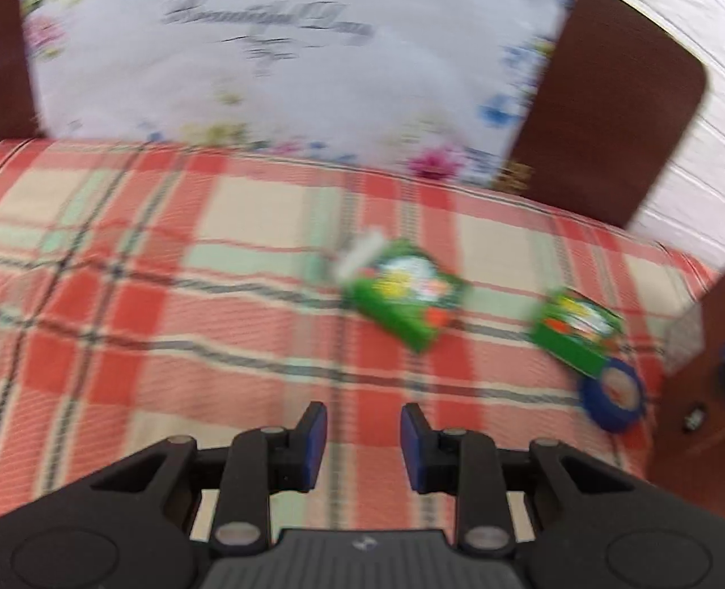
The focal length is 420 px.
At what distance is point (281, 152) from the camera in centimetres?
39.1

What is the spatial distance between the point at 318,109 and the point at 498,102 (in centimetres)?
17.0

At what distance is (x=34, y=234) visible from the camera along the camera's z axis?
26.3 cm

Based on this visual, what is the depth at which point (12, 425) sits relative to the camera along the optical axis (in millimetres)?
174

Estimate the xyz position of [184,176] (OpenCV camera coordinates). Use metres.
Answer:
(-0.153, -0.103, 0.334)

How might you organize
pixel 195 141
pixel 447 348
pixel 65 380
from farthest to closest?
pixel 195 141 → pixel 447 348 → pixel 65 380

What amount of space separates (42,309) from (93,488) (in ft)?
0.76

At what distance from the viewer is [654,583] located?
0.130 ft

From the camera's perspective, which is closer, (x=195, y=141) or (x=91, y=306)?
(x=91, y=306)

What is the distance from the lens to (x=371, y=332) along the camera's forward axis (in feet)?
0.88

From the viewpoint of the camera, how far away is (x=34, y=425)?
17.8 cm

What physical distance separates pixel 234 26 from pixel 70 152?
0.21 m

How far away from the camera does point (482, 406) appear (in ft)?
0.82

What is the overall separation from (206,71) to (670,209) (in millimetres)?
577

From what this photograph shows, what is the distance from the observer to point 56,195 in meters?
0.29

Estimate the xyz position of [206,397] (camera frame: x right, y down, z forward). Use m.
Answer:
(-0.086, 0.056, 0.217)

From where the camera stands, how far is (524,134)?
1.263ft

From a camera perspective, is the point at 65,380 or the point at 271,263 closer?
the point at 65,380

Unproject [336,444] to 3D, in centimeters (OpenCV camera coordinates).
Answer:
(-1.4, 8.0, 21.9)

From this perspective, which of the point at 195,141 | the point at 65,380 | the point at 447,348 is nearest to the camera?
the point at 65,380

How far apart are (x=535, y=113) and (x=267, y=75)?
257 mm

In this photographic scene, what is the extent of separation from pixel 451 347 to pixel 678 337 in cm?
24.0

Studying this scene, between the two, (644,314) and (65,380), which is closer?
(65,380)
